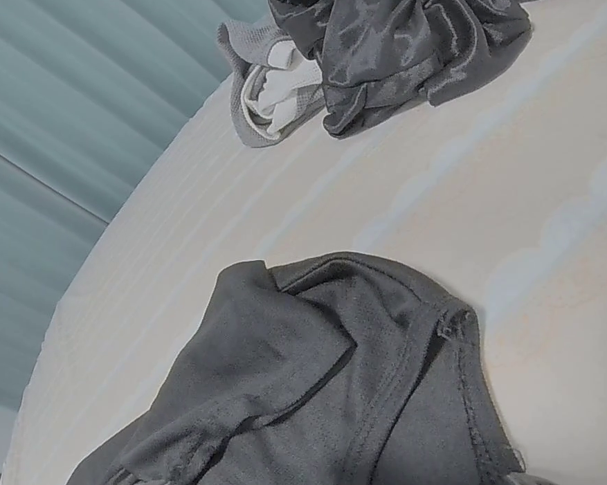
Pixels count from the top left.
In camera coordinates, pixel [556, 249] has a depth of 11.0cm.
The estimated depth of pixel [206, 445] from the camera is 16.4cm.
Judging by eye, pixel [400, 37] is 20.4cm from the camera.
A straight line from pixel [278, 155] to pixel [471, 235] would be 23.5cm long.
